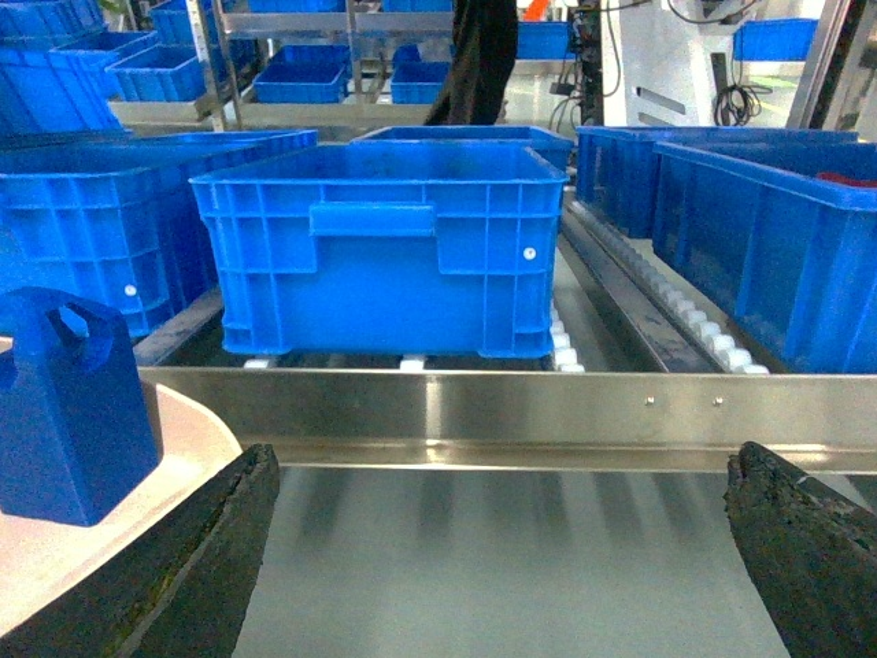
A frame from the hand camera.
> What is the distance that the fingertips are from the beige tray? Report lengths in centimeters. Format: JSON
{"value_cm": 21.5}
